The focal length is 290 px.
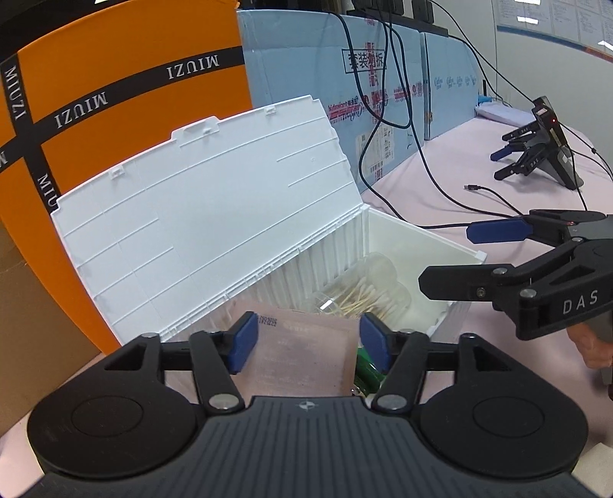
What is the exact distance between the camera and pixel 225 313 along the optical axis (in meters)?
0.173

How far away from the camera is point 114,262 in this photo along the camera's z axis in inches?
5.28

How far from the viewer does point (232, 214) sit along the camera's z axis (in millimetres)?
173

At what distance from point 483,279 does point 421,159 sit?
19.15 inches

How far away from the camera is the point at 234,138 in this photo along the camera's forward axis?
170mm

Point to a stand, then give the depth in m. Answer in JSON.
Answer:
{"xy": [536, 153], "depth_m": 0.363}

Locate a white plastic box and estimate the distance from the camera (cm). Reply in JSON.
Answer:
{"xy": [421, 229], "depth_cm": 19.9}

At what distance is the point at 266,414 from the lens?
5.6cm

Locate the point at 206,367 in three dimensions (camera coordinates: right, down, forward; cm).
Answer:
(-2.9, 3.4, 7.5)

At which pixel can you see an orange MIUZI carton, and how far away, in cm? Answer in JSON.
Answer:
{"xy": [134, 77], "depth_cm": 12.7}

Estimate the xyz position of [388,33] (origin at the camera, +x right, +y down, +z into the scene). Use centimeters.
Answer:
(13.4, -35.7, 35.9)

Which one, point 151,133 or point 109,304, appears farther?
point 151,133

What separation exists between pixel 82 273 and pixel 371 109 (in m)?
0.421

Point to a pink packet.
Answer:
(302, 356)

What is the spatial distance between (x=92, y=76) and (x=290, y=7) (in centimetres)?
306.3

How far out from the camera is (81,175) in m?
0.133

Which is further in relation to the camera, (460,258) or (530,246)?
(530,246)

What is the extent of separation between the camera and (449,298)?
0.135 m

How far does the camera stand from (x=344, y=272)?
0.800 feet

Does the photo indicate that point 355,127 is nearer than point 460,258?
No

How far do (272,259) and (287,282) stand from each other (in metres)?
0.022
